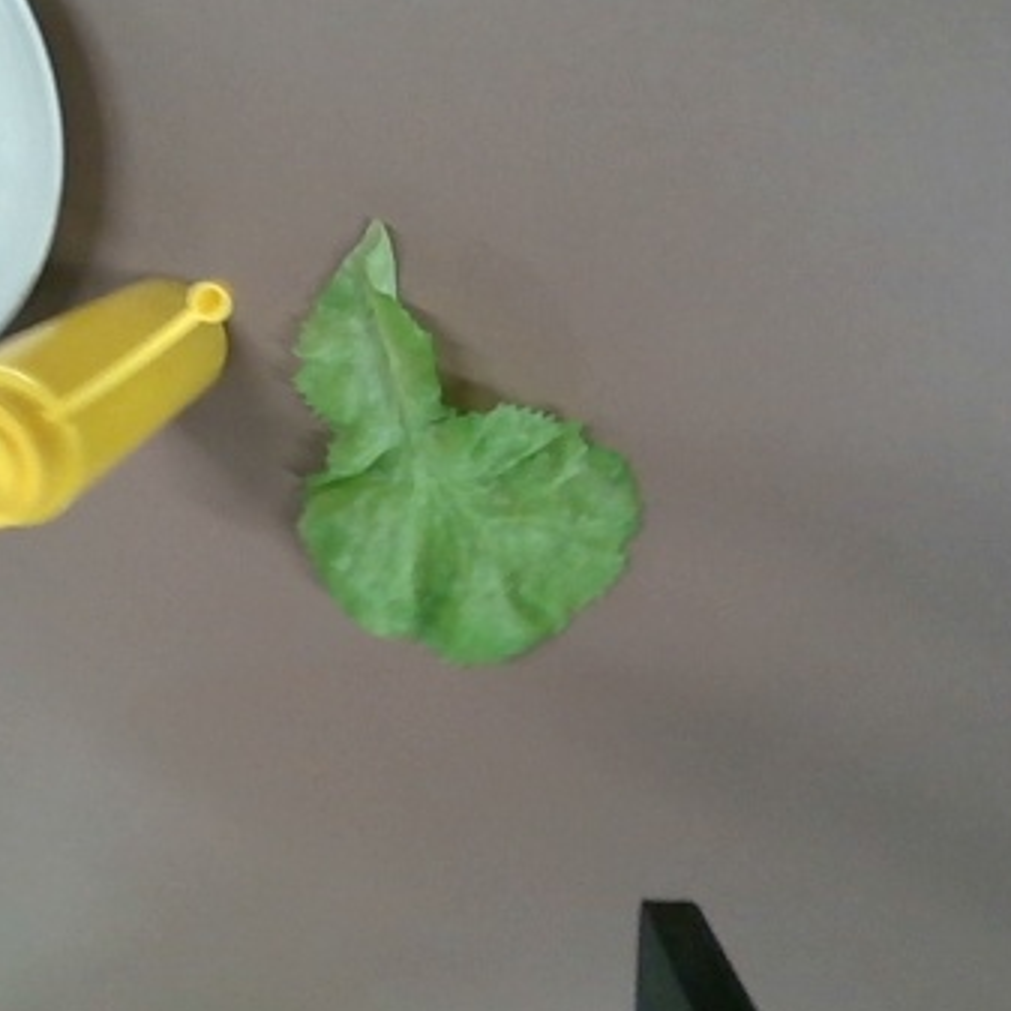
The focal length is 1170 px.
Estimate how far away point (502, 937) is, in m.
0.51
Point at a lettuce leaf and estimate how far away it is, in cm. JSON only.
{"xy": [460, 529], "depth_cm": 42.8}
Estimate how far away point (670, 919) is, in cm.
13.8
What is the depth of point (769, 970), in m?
0.49
